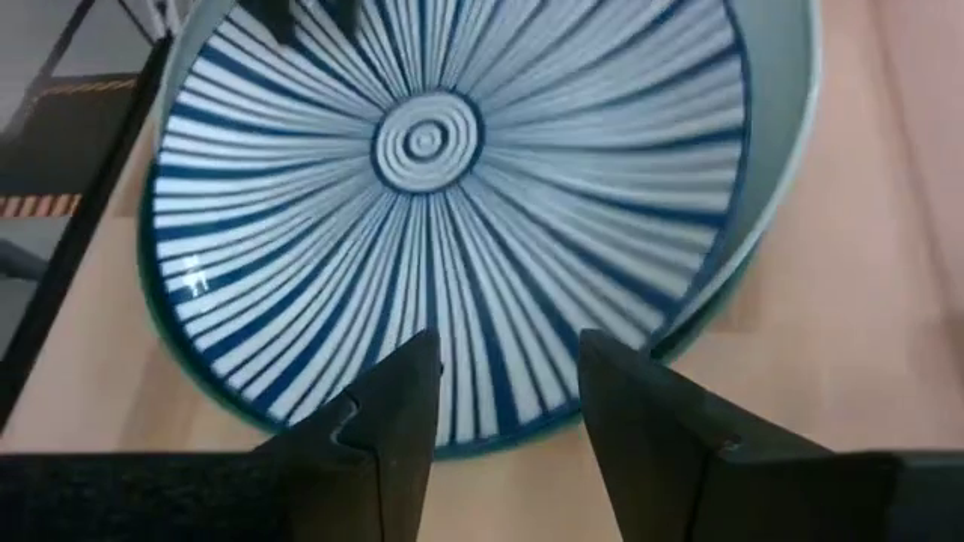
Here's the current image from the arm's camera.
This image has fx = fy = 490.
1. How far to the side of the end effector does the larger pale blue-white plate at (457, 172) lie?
Left: 1.8 cm.
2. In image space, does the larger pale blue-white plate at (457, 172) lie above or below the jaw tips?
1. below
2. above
2
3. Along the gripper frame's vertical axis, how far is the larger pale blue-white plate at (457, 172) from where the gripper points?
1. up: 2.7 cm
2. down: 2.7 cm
1
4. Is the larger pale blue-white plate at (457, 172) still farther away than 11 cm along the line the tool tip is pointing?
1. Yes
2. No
2
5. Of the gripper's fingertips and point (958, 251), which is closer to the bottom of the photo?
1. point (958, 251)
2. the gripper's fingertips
2
